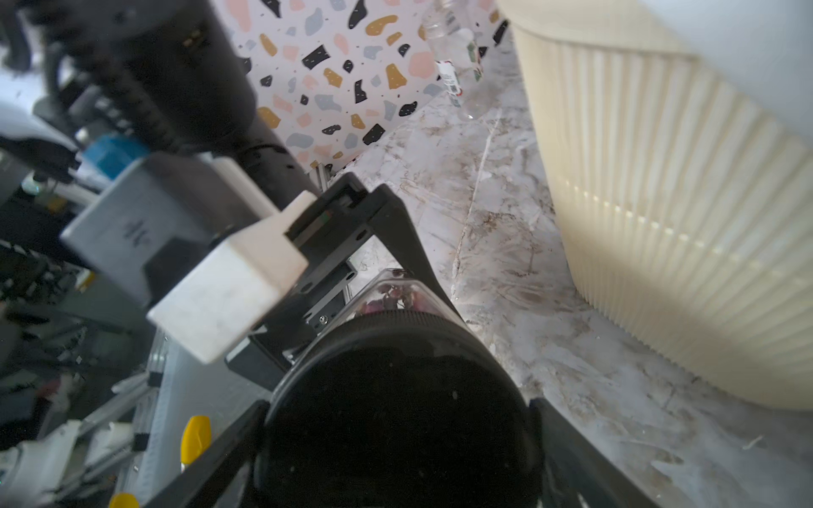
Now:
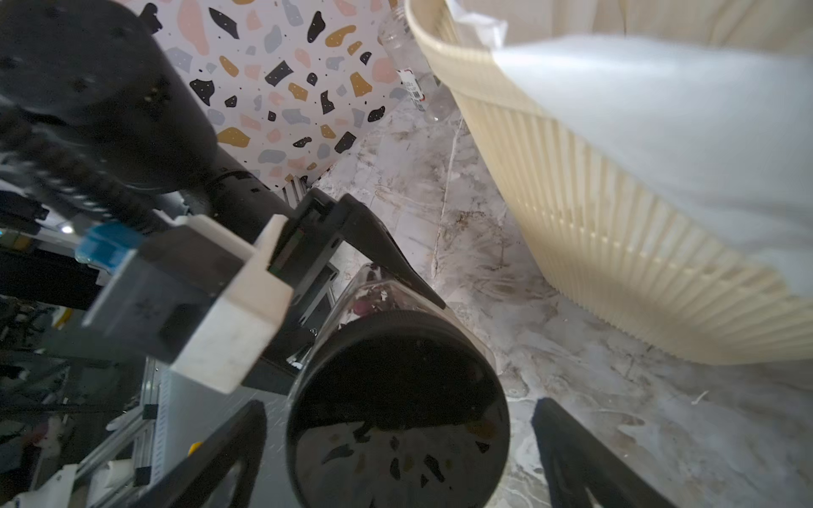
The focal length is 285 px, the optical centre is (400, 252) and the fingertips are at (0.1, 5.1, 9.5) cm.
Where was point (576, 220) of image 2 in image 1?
[650, 212]
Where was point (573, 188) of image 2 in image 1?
[663, 165]
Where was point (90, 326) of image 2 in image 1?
[70, 237]
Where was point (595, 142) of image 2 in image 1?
[738, 70]
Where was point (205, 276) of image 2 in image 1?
[213, 213]
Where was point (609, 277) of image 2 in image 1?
[656, 287]
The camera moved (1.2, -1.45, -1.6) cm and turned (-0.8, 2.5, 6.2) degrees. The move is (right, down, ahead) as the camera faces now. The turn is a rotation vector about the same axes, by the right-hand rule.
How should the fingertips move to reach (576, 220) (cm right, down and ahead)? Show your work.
In image 1: (650, 212)
Lens distortion: small
With the camera's turn undone = (650, 212) rotated by (0.8, -2.5, -6.2) degrees = (624, 184)
Shift in x = 624 - 576 = 48 px
Pixels from centre = 624 - 400 = 224 px
Depth = (focal length * move right - pixels from centre * move ahead) / shift = (285 * 1.2 - 224 * (-1.6)) / 48 = (342 - (-358.4)) / 48 = 700.4 / 48 = 14.6 cm
Right of the camera = (x - centre x) * depth / focal length = (576 - 400) * 14.6 / 285 = 9.0 cm
Down from the camera = (y - centre y) * depth / focal length = (220 - 252) * 14.6 / 285 = -1.6 cm
From the fingertips = (right, down, depth) - fingertips = (9.0, -1.6, 14.6) - (0.1, 5.1, 9.5) = (8.9, -6.7, 5.1) cm
Between the fingers? no
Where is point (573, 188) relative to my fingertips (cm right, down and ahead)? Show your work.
In image 1: (663, 165)
Lens distortion: small
With the camera's turn undone = (663, 165) rotated by (0.8, -2.5, -6.2) degrees = (631, 138)
Shift in x = 631 - 573 = 58 px
Pixels from centre = 631 - 400 = 231 px
Depth = (focal length * move right - pixels from centre * move ahead) / shift = (285 * 1.2 - 231 * (-1.6)) / 58 = (342 - (-369.6)) / 58 = 711.6 / 58 = 12.3 cm
Right of the camera: about 7.5 cm
Down from the camera: about -2.6 cm
From the fingertips = (right, down, depth) - fingertips = (7.5, -2.6, 12.3) - (0.1, 5.1, 9.5) = (7.4, -7.7, 2.8) cm
Between the fingers? no
